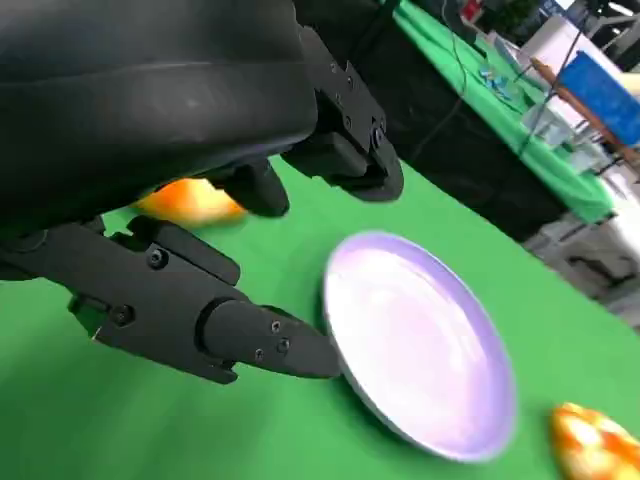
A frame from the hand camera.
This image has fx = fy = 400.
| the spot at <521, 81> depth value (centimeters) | 117.0 |
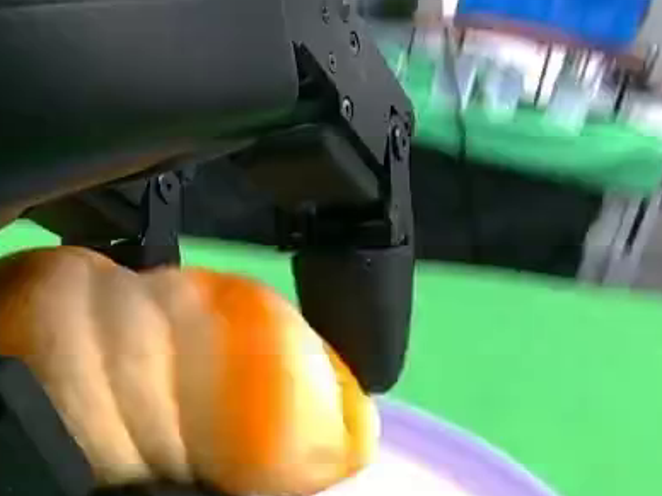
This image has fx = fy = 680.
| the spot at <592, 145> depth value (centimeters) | 81.1 |
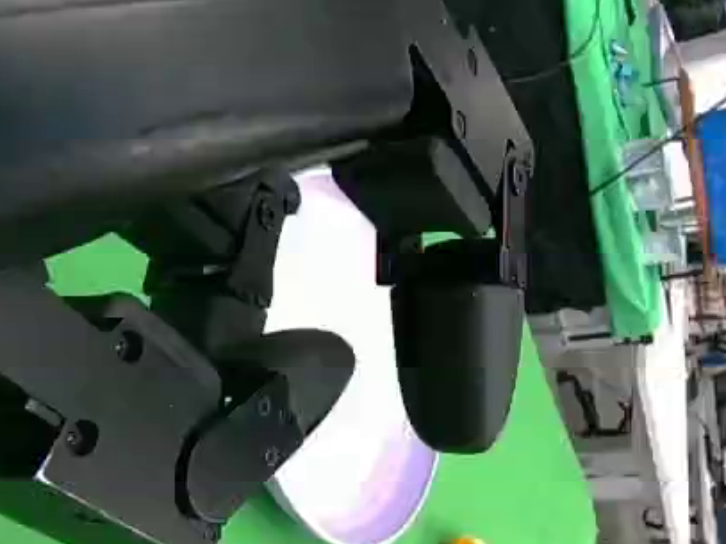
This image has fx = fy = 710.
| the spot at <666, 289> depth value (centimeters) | 142.2 |
